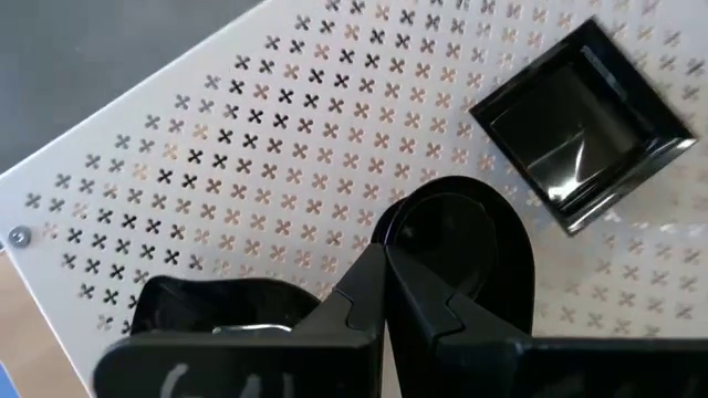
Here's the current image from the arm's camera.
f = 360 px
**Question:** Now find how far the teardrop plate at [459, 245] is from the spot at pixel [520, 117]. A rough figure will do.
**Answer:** The real-world distance between the spot at pixel [520, 117] and the teardrop plate at [459, 245] is approximately 0.07 m.

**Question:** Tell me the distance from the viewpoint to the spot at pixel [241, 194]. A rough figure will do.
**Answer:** Seen from the camera, the spot at pixel [241, 194] lies at a depth of 0.16 m.

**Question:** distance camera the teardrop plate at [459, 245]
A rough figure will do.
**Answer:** The depth of the teardrop plate at [459, 245] is 0.11 m.

